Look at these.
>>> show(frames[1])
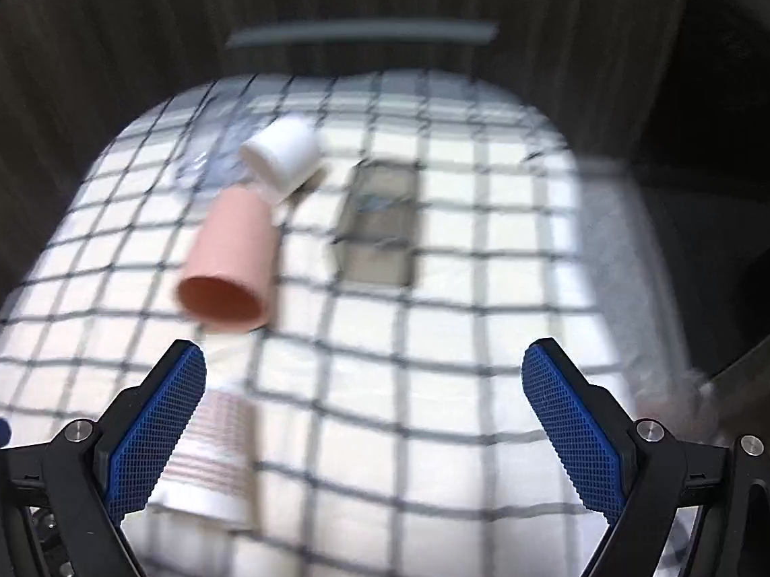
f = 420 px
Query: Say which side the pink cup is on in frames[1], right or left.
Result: Left.
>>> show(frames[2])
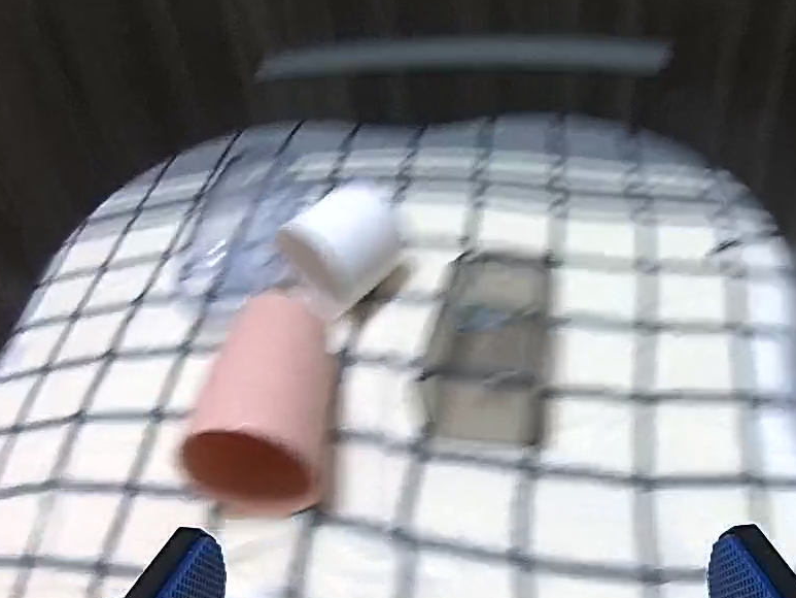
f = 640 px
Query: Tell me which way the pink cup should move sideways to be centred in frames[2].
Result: Right.
